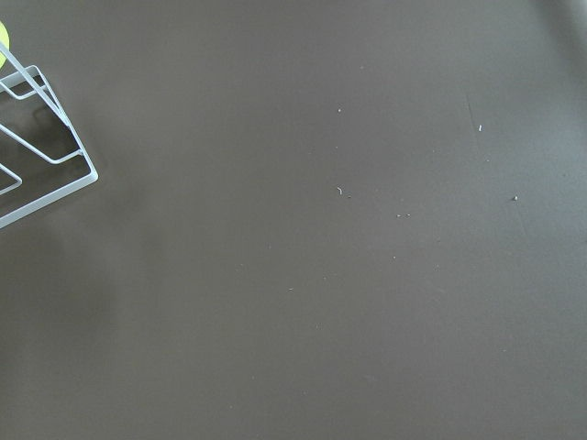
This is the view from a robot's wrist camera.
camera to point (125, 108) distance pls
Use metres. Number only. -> 0.414
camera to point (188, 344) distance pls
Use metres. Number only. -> 0.360
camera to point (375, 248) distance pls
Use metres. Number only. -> 0.396
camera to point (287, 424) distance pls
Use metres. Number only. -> 0.349
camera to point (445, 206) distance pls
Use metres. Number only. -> 0.413
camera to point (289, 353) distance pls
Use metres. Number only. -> 0.365
